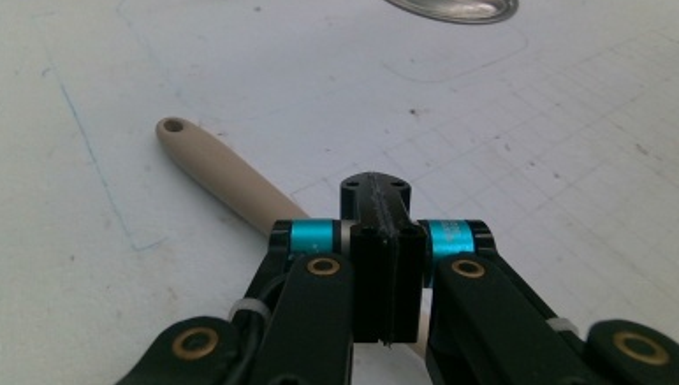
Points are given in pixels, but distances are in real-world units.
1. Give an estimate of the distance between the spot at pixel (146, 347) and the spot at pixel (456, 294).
Best guess: 119 millimeters.
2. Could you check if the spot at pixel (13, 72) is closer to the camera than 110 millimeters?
no
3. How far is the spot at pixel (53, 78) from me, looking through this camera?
217 millimeters, roughly.
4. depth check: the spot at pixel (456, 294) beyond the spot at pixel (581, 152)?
no
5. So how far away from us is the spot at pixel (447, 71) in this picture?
271 millimeters, roughly.
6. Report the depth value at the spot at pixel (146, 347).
Approximately 135 millimeters.
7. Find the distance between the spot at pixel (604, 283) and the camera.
It's roughly 175 millimeters from the lens.
